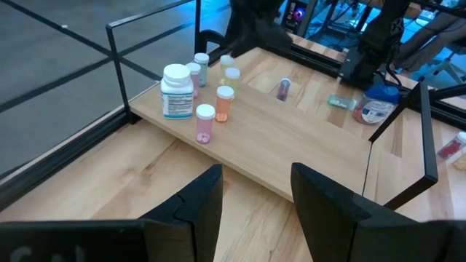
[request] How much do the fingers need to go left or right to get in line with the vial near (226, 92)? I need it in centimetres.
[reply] Left: 2.6 centimetres.
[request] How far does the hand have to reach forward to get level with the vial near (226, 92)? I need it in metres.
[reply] Approx. 0.274 metres.
